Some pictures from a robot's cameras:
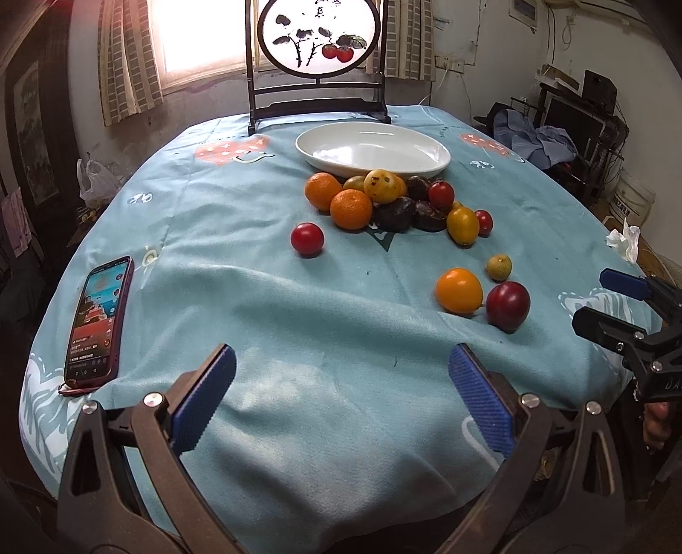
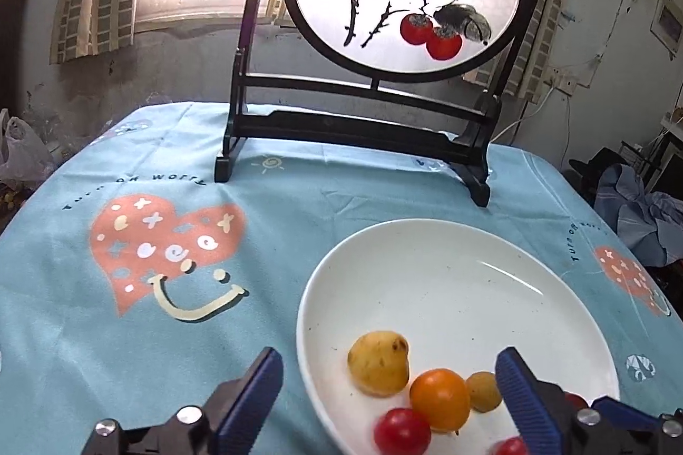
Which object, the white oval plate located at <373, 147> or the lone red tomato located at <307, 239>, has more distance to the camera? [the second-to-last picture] The white oval plate.
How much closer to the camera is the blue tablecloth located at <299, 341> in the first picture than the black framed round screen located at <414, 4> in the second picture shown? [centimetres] 11.8 cm.
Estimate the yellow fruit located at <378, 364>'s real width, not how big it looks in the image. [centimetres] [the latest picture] 3.6 cm.
